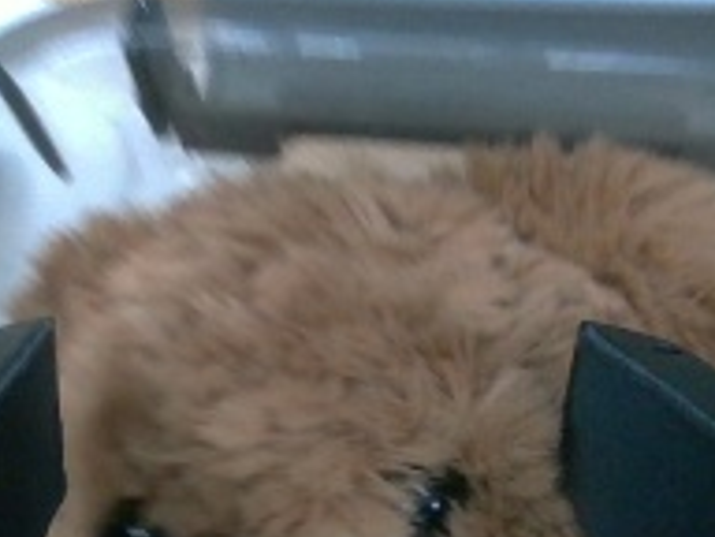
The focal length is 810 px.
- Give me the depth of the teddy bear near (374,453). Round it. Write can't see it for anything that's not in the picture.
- 9 cm.
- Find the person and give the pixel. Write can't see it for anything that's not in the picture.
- can't see it
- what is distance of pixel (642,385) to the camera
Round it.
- 8 cm.
